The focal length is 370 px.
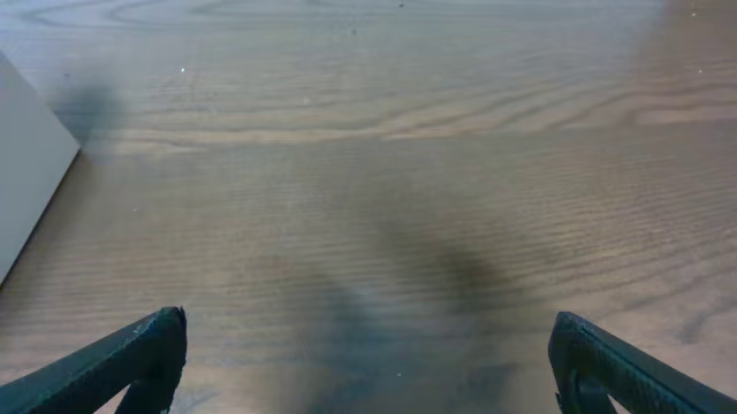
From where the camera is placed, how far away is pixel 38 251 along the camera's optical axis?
0.24 metres

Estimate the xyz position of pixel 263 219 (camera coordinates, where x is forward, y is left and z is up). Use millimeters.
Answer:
(258, 70, -9)

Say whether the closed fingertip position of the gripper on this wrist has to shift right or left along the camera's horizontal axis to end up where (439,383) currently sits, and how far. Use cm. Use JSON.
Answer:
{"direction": "right", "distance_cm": 3.9}

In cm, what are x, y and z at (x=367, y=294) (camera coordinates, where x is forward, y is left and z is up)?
(22.4, -0.2, -5.4)

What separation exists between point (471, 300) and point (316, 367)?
0.319 feet

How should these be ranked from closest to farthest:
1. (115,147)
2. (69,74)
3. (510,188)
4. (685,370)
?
(685,370) < (510,188) < (115,147) < (69,74)

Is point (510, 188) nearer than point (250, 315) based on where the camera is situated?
No

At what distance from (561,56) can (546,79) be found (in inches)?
2.01

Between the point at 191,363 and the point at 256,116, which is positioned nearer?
the point at 191,363

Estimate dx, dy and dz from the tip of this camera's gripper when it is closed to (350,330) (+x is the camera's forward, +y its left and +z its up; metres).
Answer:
(0.116, 0.008, -0.036)

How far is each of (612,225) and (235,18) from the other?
1.419ft

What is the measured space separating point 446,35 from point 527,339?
0.33m

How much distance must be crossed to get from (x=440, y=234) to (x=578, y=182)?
0.12m

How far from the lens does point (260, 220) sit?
0.26 meters

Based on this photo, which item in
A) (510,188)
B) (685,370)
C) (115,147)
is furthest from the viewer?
(115,147)

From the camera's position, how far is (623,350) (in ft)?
0.23

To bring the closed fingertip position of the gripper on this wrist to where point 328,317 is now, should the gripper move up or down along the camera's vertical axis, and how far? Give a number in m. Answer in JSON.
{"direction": "down", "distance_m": 0.030}

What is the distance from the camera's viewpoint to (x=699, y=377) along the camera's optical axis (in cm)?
19.7

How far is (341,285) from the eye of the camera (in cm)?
22.8

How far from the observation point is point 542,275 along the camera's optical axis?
9.17 inches

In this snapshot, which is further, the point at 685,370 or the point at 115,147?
the point at 115,147

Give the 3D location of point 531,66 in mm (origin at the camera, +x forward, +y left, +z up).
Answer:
(375, -168, 141)

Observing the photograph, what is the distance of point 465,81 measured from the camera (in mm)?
359

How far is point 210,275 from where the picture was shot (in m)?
0.23

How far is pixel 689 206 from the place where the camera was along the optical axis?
267 mm

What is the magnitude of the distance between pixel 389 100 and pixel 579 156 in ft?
0.54

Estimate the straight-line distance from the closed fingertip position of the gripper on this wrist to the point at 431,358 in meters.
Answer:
0.12
